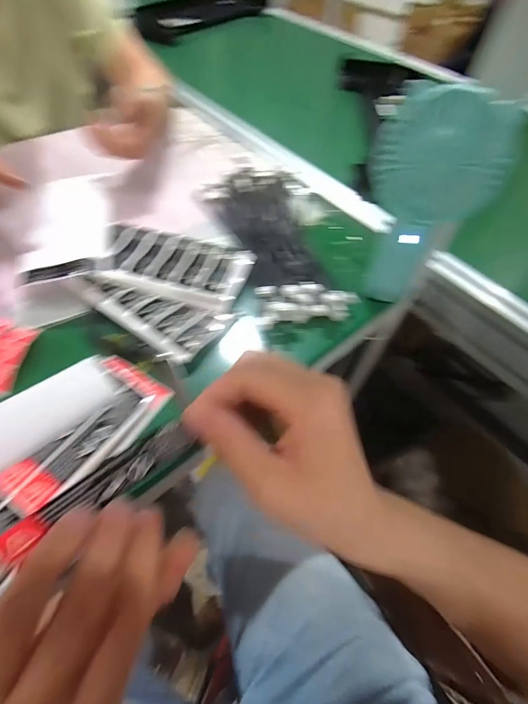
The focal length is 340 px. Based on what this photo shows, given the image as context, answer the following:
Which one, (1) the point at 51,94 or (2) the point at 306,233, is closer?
(2) the point at 306,233

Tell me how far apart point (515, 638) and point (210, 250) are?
0.413 metres

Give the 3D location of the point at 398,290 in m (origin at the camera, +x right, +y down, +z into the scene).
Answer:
(0.153, -0.070, 0.394)

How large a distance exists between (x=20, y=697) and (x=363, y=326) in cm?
39.7

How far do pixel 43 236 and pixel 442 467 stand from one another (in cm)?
98.6

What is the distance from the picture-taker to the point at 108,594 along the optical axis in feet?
0.447

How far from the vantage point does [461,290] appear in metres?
0.433

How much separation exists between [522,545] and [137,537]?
868mm

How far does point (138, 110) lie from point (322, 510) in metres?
0.504

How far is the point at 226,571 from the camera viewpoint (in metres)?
0.460

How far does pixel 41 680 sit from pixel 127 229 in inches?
16.29

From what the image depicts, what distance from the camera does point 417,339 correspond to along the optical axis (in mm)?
1106

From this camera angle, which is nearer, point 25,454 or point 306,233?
point 25,454

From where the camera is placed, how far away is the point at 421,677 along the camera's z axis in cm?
39.0

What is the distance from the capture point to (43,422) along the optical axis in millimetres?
286

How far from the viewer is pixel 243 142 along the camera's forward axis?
61.6 centimetres

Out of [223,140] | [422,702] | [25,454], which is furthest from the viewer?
[223,140]

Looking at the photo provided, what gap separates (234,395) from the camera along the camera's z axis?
0.578 ft

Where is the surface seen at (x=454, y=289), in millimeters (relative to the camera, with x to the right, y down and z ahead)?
(244, -80, 442)

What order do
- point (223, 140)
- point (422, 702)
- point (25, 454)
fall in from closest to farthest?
point (25, 454) → point (422, 702) → point (223, 140)

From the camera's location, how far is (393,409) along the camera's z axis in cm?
107.9

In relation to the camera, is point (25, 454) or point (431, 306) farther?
point (431, 306)

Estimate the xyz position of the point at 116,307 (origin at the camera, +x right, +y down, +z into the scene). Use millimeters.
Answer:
(-157, -47, 366)
